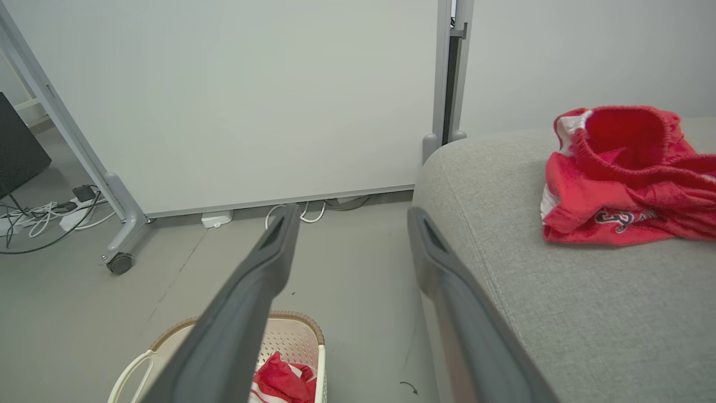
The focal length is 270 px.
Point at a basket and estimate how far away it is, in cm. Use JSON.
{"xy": [296, 336], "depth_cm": 47.2}
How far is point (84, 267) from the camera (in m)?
0.831
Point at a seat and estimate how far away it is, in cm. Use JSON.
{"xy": [559, 303], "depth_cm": 21.6}
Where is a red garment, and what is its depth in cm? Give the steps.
Position in the image: (621, 179)
Endpoints: (628, 106), (628, 245)
Size in pixels = 245 − 106 = 139 px
Actual size ≈ 12.5 cm
Depth = focal length × actual size / size in pixels = 270 × 12.5 / 139 = 24.3 cm
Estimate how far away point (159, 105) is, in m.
0.691
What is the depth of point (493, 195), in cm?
33.6
